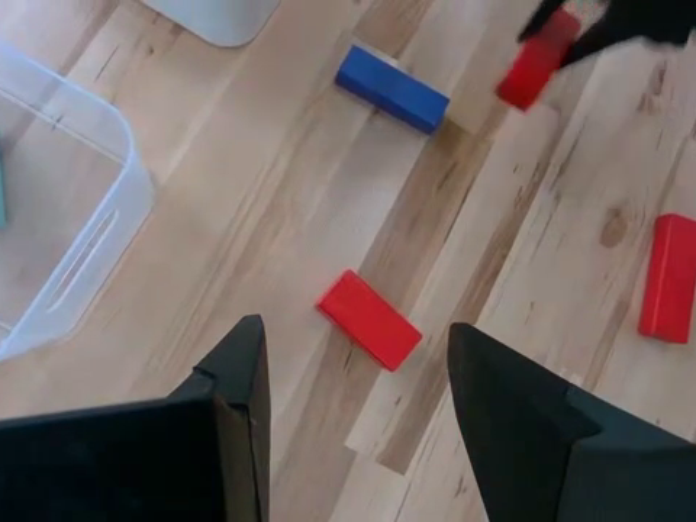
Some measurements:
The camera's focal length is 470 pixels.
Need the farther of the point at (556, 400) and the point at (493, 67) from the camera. That's the point at (493, 67).
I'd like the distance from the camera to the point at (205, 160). Looks like 0.305 meters.
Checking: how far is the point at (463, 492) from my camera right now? Roughly 0.304 meters.
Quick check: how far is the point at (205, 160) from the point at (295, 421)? Best guess: 0.176 meters.
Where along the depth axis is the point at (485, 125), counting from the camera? Approximately 0.337 meters.
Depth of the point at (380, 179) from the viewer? About 0.321 meters from the camera.
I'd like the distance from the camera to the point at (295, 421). 0.294 meters or so.
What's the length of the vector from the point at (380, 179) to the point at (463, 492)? I'd say 0.215 meters.
